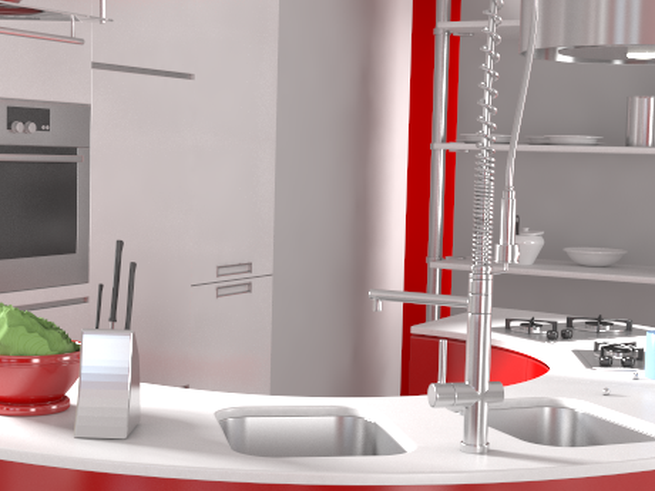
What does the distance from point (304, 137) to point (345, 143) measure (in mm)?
384

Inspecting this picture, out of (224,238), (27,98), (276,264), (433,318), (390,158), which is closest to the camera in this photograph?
(27,98)

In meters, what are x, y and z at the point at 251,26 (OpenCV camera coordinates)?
(-0.30, -0.87, 5.04)

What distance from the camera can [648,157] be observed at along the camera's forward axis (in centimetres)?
553

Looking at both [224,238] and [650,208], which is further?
[650,208]

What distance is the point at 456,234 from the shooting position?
5977 mm

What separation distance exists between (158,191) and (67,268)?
1.81 feet

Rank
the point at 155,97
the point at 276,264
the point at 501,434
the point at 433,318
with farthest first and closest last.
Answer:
the point at 433,318 → the point at 276,264 → the point at 155,97 → the point at 501,434

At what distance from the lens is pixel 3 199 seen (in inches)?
152

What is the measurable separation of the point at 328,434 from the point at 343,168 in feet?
11.2

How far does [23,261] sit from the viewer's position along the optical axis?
396 cm

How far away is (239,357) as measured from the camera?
511 cm

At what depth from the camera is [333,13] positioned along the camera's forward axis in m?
5.64

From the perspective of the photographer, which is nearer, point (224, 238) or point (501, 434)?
point (501, 434)

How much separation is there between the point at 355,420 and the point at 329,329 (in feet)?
10.9

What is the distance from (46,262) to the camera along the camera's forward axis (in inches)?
160

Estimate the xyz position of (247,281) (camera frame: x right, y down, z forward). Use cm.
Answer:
(-33, 14, 512)

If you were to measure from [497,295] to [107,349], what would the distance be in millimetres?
3906

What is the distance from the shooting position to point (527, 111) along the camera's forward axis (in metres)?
5.78

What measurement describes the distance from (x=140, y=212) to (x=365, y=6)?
193 cm

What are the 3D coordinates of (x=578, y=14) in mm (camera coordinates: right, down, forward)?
(611, -561, 3079)

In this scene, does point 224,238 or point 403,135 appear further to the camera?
point 403,135

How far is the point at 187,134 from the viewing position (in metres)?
4.70
